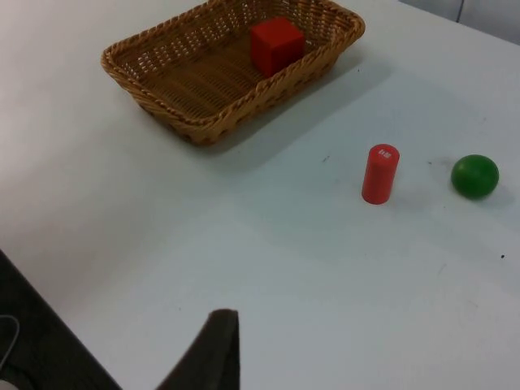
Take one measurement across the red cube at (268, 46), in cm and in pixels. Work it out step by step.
Real size ≈ 6.8 cm
Opposite edges: (251, 57), (298, 29)
Size in pixels = √((298 - 251)² + (57 - 29)²) = 55 px
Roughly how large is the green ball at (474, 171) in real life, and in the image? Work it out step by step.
Real size ≈ 4.3 cm
Opposite edges: (474, 154), (474, 198)
Size in pixels = 198 - 154 = 44 px
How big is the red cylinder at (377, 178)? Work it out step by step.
Real size ≈ 6.3 cm
Opposite edges: (372, 203), (386, 144)
Size in pixels = √((386 - 372)² + (203 - 144)²) = 61 px
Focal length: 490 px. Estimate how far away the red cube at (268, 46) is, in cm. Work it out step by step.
Distance from the camera = focal length · real size / size in pixels = 490 · 6.8 / 55 = 60.6 cm
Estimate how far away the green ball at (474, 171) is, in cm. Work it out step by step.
Distance from the camera = focal length · real size / size in pixels = 490 · 4.3 / 44 = 47.9 cm
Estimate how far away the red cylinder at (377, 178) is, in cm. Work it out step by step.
Distance from the camera = focal length · real size / size in pixels = 490 · 6.3 / 61 = 50.6 cm
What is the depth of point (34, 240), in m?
0.487
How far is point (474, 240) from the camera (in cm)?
47.3
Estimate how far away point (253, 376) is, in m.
0.391
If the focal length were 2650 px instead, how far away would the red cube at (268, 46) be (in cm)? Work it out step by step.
Distance from the camera = focal length · real size / size in pixels = 2650 · 6.8 / 55 = 327.6 cm
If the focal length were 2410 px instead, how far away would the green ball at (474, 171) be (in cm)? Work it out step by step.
Distance from the camera = focal length · real size / size in pixels = 2410 · 4.3 / 44 = 235.5 cm
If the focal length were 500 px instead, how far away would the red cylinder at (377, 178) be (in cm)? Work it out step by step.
Distance from the camera = focal length · real size / size in pixels = 500 · 6.3 / 61 = 51.6 cm
